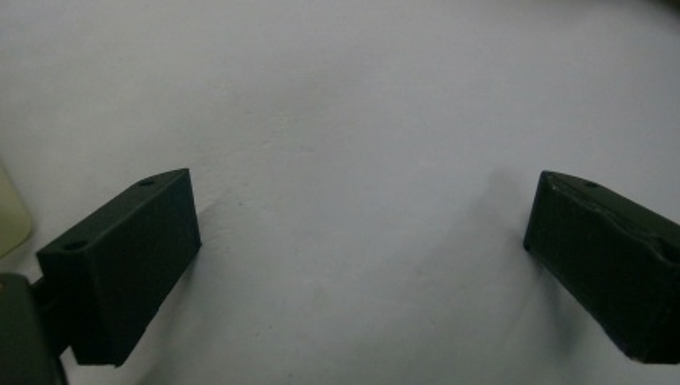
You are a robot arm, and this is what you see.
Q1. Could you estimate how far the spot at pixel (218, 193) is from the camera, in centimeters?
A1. 10.3

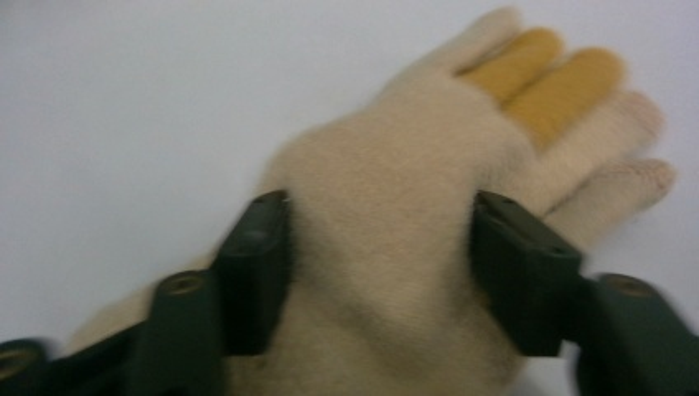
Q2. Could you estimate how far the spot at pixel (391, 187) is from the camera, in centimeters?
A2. 9.1

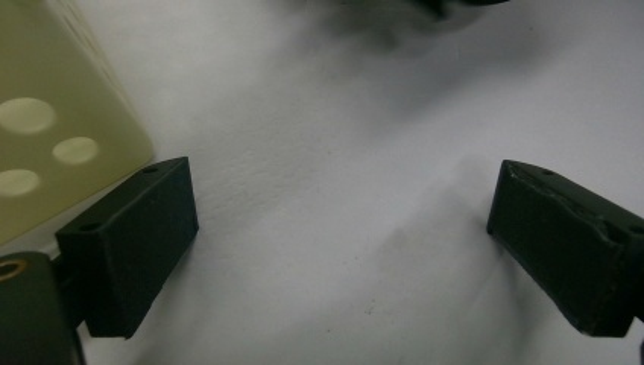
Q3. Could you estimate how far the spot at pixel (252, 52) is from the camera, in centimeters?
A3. 12.7

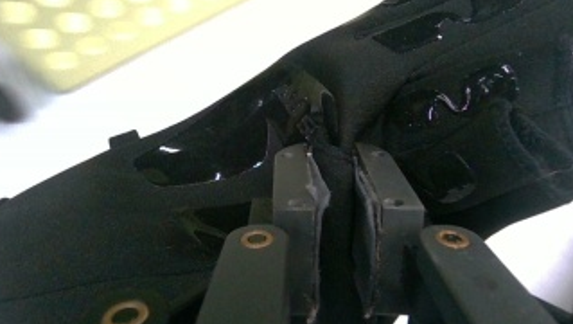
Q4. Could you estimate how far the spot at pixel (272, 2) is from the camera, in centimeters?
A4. 21.8

